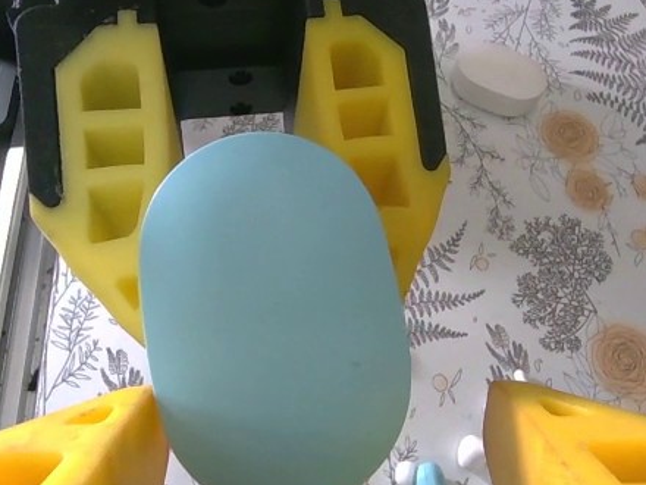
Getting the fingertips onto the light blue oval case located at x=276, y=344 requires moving 0.3 in left, 0.6 in up and 0.1 in back.
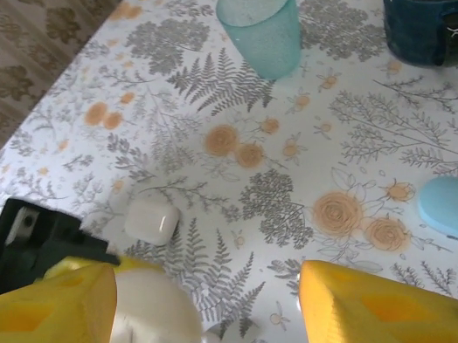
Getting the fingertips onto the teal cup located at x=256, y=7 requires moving 2.2 in right, 2.2 in up and 12.2 in forward.
